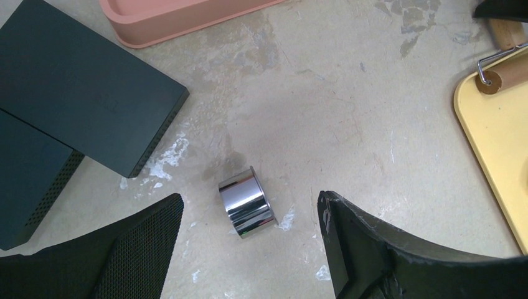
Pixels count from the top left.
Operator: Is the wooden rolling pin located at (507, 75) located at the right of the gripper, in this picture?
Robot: Yes
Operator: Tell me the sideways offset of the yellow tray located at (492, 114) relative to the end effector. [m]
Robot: Should be 0.285 m right.
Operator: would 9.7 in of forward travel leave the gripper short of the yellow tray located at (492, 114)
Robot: No
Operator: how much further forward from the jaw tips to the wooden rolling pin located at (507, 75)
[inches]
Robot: The wooden rolling pin located at (507, 75): 7.3 in.
